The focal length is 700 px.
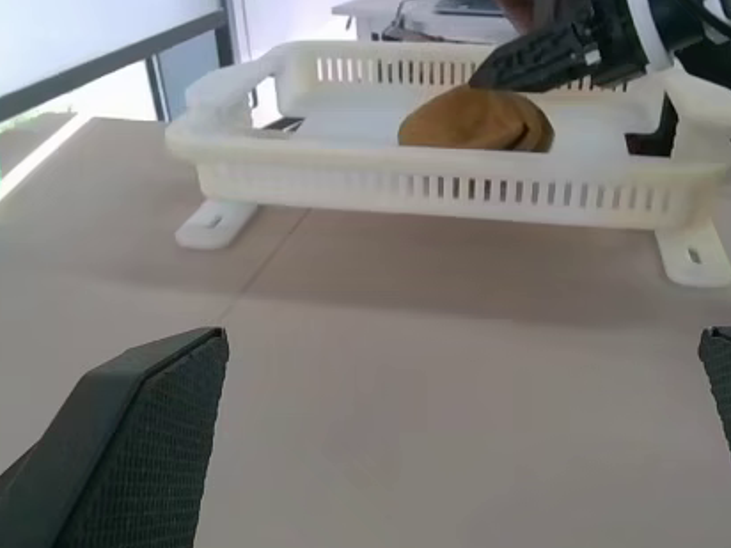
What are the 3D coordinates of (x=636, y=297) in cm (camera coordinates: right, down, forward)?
(17.5, 1.5, 44.4)

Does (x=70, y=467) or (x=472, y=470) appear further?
(x=472, y=470)

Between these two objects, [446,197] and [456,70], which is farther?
[456,70]

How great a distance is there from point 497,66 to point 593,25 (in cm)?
6.8

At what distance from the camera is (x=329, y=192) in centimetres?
45.0

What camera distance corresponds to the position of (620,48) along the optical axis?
0.401 m

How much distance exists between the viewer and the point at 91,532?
0.205 feet

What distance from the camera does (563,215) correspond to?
41.7cm

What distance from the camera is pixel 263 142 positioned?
43.9 cm

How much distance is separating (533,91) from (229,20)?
1251 mm

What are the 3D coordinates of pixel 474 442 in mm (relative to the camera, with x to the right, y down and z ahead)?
(54, 83, 340)

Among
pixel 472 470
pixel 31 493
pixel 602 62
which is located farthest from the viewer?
pixel 602 62

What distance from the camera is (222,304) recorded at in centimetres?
47.0

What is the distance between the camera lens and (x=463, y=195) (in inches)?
16.65

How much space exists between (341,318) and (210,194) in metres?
0.122

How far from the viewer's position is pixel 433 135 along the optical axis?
1.539 feet

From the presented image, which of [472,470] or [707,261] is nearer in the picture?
[472,470]

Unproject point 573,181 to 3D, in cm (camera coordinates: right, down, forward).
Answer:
(11.9, -5.2, 39.6)

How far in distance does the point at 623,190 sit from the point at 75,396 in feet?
1.210

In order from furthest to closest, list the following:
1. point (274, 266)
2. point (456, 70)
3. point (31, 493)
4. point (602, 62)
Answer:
point (456, 70)
point (274, 266)
point (602, 62)
point (31, 493)

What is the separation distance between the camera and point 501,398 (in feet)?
1.209

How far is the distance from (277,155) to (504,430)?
21.6 centimetres

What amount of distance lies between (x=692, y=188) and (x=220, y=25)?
52.34 inches
